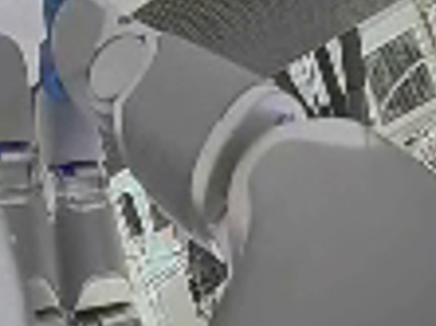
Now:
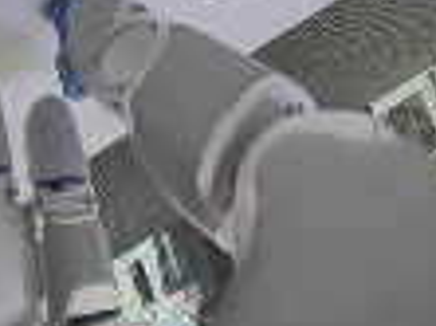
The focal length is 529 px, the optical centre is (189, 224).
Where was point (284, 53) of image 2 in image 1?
out of view
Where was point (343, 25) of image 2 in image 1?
out of view
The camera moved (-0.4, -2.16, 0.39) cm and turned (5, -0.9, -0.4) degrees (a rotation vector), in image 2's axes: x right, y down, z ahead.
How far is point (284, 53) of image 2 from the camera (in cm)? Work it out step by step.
Same point in image 1: out of view, so can't triangulate
Depth by eye ≈ 28.1 cm
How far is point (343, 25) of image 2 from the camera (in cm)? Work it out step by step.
Same point in image 1: out of view, so can't triangulate
Depth by eye ≈ 29.2 cm
